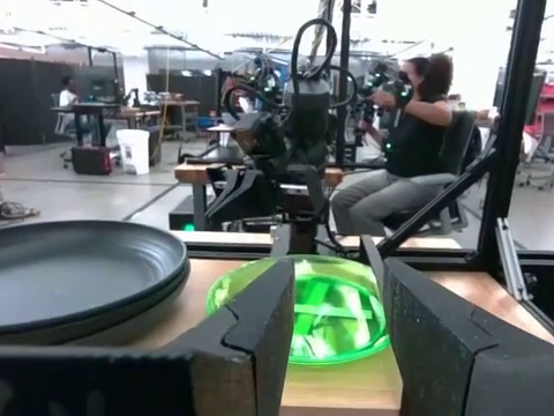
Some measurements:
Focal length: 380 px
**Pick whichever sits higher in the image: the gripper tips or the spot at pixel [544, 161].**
The spot at pixel [544, 161].

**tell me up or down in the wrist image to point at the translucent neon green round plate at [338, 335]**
Down.

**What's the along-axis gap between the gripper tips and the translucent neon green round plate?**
13.0 centimetres.

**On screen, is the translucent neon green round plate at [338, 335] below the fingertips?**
Yes.

